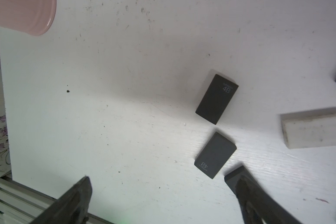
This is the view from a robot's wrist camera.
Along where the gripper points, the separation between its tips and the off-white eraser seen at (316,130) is 4cm.
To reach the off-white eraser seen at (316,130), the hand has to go right.
